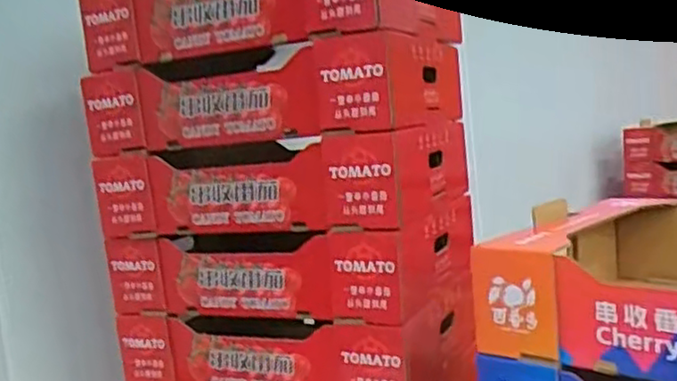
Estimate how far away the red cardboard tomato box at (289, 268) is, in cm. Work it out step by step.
Endpoints: (114, 301), (470, 253)
True size ≈ 46.4 cm
Size in pixels = √((470 - 114)² + (301 - 253)²) = 359 px
Focal length ≈ 710 px
Distance = focal length · true size / size in pixels = 710 · 46.4 / 359 = 91.8 cm
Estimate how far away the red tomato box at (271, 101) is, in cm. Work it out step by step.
Endpoints: (83, 108), (458, 72)
True size ≈ 48.2 cm
Size in pixels = √((458 - 83)² + (108 - 72)²) = 377 px
Distance = focal length · true size / size in pixels = 710 · 48.2 / 377 = 90.8 cm
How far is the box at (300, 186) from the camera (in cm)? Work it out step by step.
Endpoints: (99, 207), (466, 170)
True size ≈ 47.2 cm
Size in pixels = √((466 - 99)² + (207 - 170)²) = 369 px
Distance = focal length · true size / size in pixels = 710 · 47.2 / 369 = 90.8 cm
